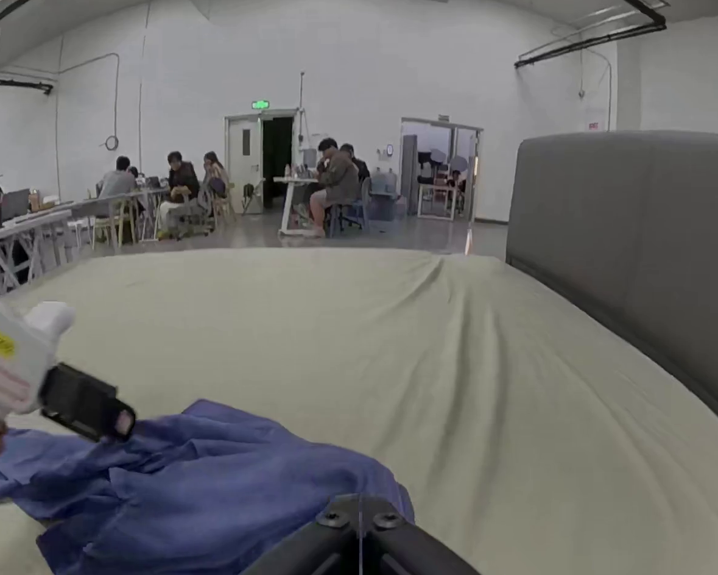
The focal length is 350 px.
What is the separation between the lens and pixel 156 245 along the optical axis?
4134 millimetres

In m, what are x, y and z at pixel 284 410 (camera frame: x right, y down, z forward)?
(-0.094, 0.151, 0.405)

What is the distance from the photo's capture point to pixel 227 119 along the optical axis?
6289 millimetres

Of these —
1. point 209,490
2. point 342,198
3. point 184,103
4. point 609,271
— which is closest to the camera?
point 209,490

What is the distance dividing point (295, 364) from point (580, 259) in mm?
833

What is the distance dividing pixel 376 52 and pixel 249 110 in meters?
2.784

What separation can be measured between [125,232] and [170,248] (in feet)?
4.050

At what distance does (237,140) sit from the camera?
21.242 feet

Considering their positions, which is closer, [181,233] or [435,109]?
[181,233]

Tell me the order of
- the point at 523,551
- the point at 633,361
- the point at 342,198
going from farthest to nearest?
the point at 342,198, the point at 633,361, the point at 523,551

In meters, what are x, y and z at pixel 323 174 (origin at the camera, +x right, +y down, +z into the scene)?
(-0.436, -1.399, 4.154)

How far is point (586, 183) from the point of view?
83.1 cm

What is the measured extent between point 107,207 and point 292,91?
16.773ft

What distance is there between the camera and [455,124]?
664.6 cm

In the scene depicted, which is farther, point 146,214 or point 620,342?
point 146,214

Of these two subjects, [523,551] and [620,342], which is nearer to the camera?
[523,551]

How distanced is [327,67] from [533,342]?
23.702 feet

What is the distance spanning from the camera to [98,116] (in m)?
5.787

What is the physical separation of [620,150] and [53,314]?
1.084 m

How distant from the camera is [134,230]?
448.5 centimetres

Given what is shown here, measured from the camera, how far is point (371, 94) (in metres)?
6.389

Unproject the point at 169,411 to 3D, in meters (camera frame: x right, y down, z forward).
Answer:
(-0.247, 0.152, 0.384)

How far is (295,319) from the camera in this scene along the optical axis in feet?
2.231
